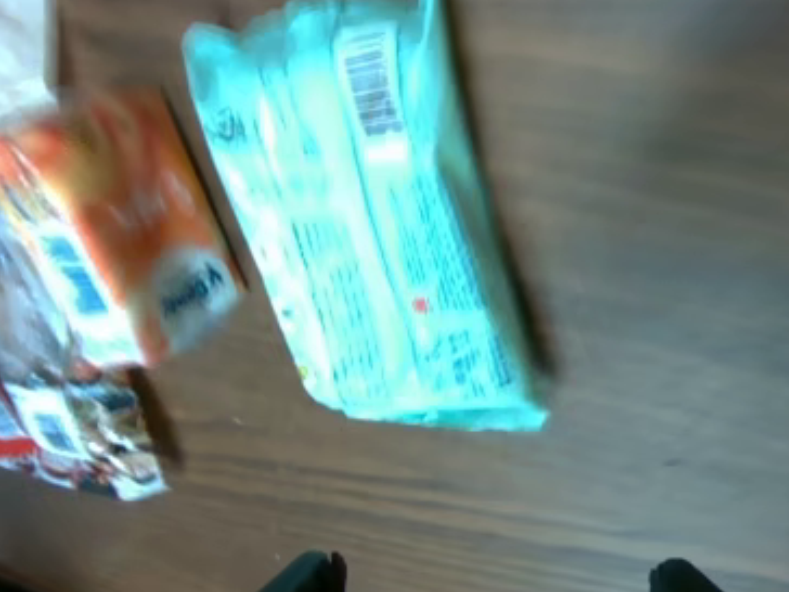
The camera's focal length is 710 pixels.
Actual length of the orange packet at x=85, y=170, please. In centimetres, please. Maybe 7.4 centimeters.
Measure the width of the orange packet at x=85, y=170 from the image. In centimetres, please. Around 5.2 centimeters across.
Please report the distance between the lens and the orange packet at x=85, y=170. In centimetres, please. Around 19.0 centimeters.
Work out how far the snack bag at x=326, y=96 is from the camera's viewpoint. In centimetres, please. It's roughly 17.3 centimeters from the lens.
